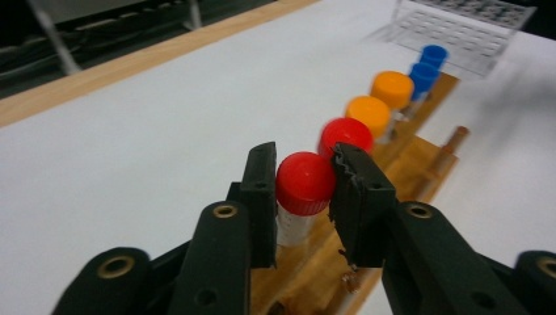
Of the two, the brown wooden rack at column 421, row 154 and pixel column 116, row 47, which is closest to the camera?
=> brown wooden rack at column 421, row 154
